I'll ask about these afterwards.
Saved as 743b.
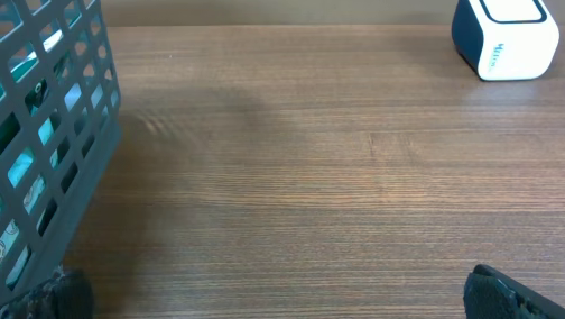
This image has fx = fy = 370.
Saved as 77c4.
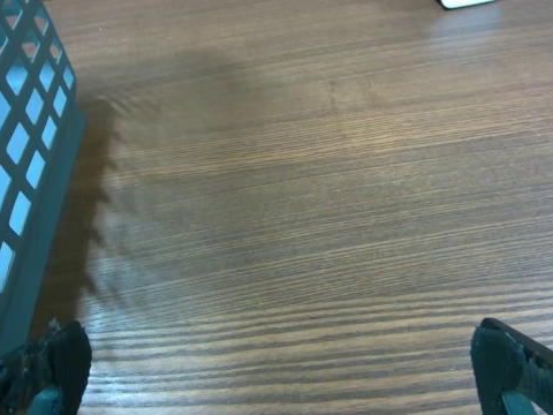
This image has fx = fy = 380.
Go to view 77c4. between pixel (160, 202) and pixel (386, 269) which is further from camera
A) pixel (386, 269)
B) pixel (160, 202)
B) pixel (160, 202)
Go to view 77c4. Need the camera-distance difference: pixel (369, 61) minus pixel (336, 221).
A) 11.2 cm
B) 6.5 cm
A) 11.2 cm
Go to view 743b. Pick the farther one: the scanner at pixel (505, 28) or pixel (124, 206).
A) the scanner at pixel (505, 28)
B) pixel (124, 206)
A) the scanner at pixel (505, 28)
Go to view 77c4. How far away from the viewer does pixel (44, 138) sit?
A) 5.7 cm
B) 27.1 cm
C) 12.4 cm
B) 27.1 cm
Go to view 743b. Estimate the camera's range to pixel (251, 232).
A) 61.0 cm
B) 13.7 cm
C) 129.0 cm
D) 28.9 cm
D) 28.9 cm
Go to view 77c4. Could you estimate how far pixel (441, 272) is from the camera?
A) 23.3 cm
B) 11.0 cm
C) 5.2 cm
A) 23.3 cm
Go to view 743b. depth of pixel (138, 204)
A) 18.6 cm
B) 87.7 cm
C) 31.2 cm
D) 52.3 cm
C) 31.2 cm
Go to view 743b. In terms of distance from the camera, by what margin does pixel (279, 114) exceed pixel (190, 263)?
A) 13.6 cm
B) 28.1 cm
A) 13.6 cm
